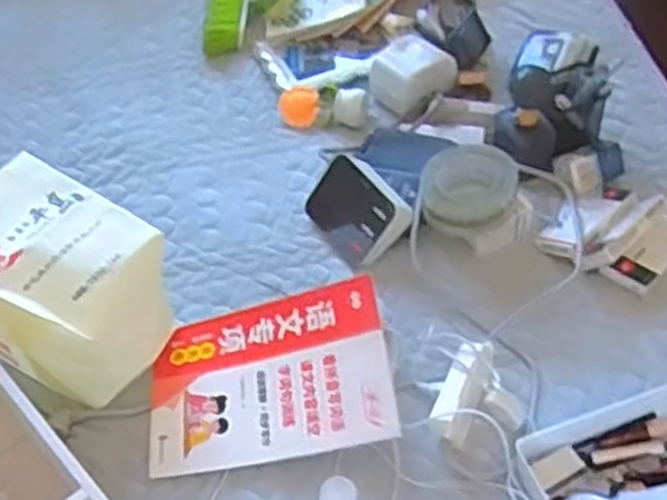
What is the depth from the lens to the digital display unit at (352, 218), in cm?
112.5
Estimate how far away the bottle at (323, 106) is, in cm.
128.1
